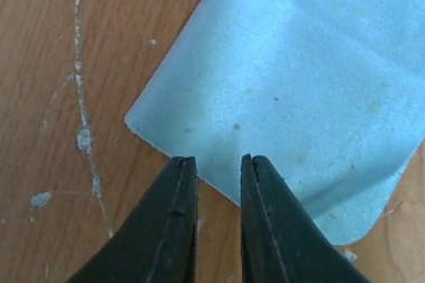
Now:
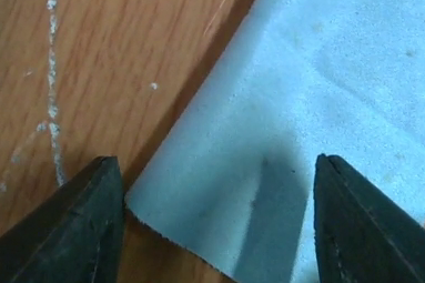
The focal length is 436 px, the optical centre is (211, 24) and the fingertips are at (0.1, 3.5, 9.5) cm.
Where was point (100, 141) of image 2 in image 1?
[112, 88]
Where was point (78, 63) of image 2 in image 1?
[95, 27]
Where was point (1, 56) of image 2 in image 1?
[43, 25]
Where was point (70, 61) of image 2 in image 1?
[89, 26]
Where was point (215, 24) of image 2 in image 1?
out of view
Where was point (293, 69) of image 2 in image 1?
[272, 5]
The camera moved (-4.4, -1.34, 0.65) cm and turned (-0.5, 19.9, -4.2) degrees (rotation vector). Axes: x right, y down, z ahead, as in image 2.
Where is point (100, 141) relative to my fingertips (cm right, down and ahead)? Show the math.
Match in image 1: (112, 88)
Lens distortion: small
Corrected for the turn = (112, 88) rotated by (0.5, -19.9, 4.2) degrees = (-74, 79)
Disparity in x = -74 − 100 = -174 px
Pixels from centre = -74 − 211 = -285 px
Depth = (focal length × move right − pixels from centre × move ahead) / disparity = (436 × (-4.4) − (-285) × 0.65) / (-174) = (-1918.4 − (-185.25)) / (-174) = -1733.15 / (-174) = 10.0 cm
Right of the camera = (x − centre x) × depth / focal length = (100 − 211) × 10.0 / 436 = -2.5 cm
Down from the camera = (y − centre y) × depth / focal length = (141 − 24) × 10.0 / 436 = 2.7 cm
Offset = (right, down, depth) − fingertips = (-2.5, 2.7, 10.0) − (0.1, 3.5, 9.5) = (-2.6, -0.8, 0.5) cm
Between the fingers? maybe
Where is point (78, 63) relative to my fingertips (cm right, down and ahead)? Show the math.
Match in image 1: (95, 27)
Lens distortion: small
Corrected for the turn = (95, 27) rotated by (0.5, -19.9, 4.2) degrees = (-92, 7)
Disparity in x = -92 − 78 = -170 px
Pixels from centre = -92 − 211 = -303 px
Depth = (focal length × move right − pixels from centre × move ahead) / disparity = (436 × (-4.4) − (-303) × 0.65) / (-170) = (-1918.4 − (-196.95)) / (-170) = -1721.45 / (-170) = 10.1 cm
Right of the camera = (x − centre x) × depth / focal length = (78 − 211) × 10.1 / 436 = -3.1 cm
Down from the camera = (y − centre y) × depth / focal length = (63 − 24) × 10.1 / 436 = 0.9 cm
Offset = (right, down, depth) − fingertips = (-3.1, 0.9, 10.1) − (0.1, 3.5, 9.5) = (-3.2, -2.6, 0.6) cm
Between the fingers? no
